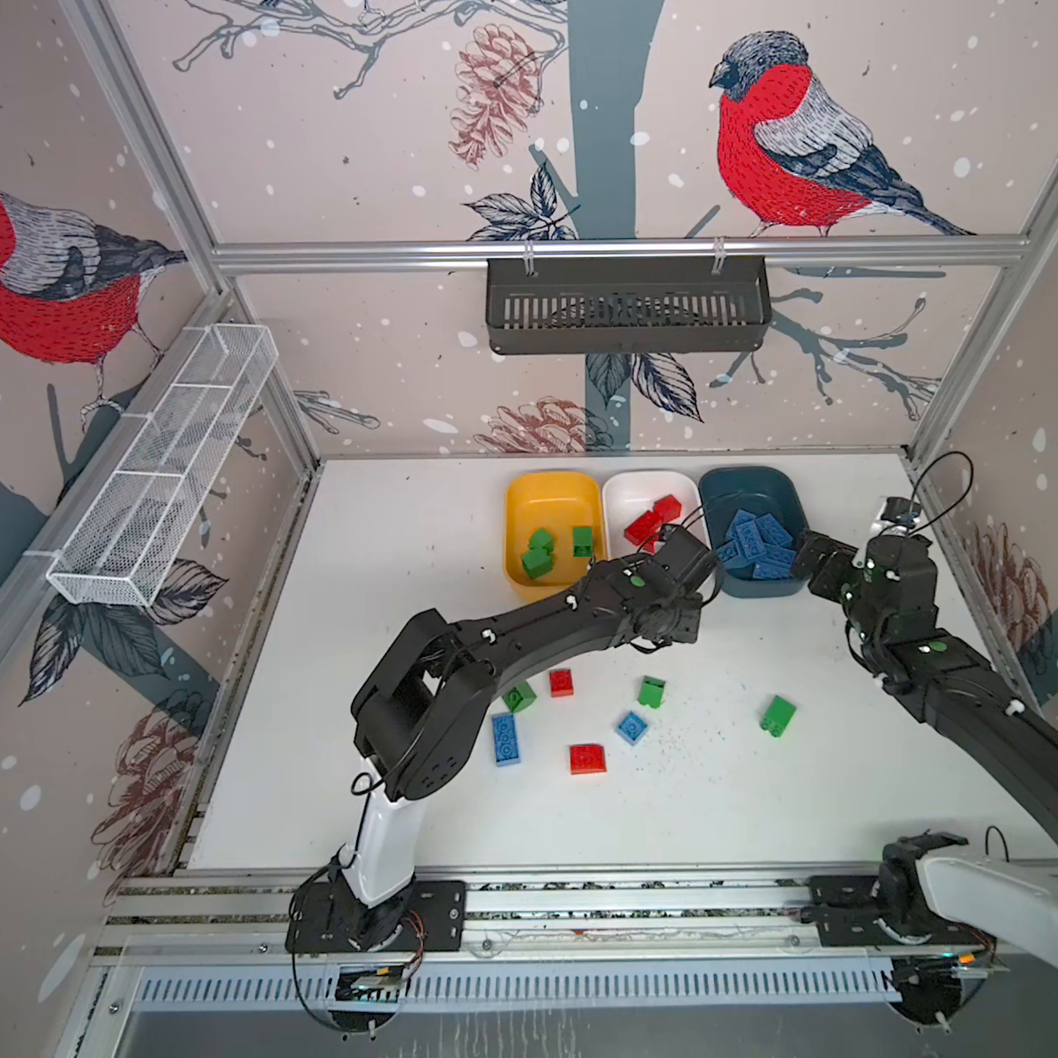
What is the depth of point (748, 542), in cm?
105.1
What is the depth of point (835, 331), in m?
1.084
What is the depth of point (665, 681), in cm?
93.1
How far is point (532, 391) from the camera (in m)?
1.181
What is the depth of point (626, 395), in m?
1.190
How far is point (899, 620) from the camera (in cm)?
63.5
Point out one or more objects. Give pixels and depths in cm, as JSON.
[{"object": "red lego", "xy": [586, 757], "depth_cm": 84.9}, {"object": "black hanging wire basket", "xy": [712, 312], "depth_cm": 107.8}]
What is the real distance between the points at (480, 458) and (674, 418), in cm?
38.7
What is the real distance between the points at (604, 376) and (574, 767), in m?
0.661
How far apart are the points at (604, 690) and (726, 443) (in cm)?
57.7
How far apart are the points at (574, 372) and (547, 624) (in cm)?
67.8
